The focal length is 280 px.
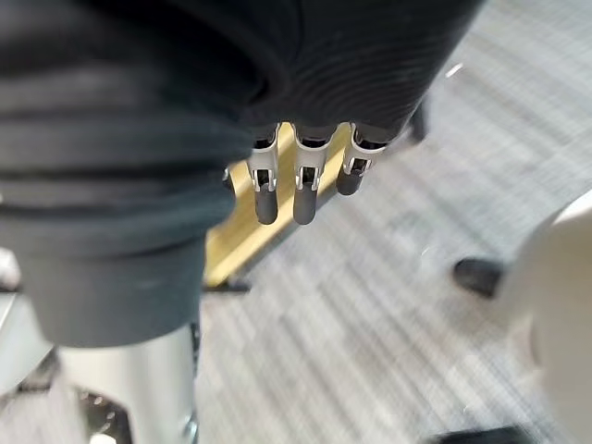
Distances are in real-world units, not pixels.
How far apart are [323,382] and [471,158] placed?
0.53 m

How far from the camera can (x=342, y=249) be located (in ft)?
1.99

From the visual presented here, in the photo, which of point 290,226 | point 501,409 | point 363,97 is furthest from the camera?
point 290,226

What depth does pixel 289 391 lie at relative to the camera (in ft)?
2.01

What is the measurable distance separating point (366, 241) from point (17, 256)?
1.906ft

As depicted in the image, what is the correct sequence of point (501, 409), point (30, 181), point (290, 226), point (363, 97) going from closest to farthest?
1. point (30, 181)
2. point (363, 97)
3. point (501, 409)
4. point (290, 226)

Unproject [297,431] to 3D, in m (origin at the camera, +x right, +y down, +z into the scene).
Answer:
(0.020, 0.423, 0.592)

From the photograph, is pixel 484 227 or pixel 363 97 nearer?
pixel 363 97

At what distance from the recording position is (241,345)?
683 millimetres

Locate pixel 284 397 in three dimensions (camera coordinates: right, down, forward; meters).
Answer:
(-0.008, 0.364, 0.615)

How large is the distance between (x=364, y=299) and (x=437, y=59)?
551 mm

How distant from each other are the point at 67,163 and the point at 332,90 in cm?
5.5

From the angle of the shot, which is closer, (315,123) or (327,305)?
(315,123)

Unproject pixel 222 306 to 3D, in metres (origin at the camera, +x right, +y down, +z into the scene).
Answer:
(-0.171, 0.195, 0.728)

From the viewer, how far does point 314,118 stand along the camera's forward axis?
7.7 cm

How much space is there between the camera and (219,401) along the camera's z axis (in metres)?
0.69

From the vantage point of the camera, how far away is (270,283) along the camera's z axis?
67.1 centimetres

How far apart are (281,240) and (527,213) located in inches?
18.58

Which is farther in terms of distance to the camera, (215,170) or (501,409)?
(501,409)

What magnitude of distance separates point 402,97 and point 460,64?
2.177 ft

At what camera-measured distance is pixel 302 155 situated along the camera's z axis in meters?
0.13

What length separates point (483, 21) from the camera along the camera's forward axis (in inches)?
22.37

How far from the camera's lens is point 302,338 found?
0.62m
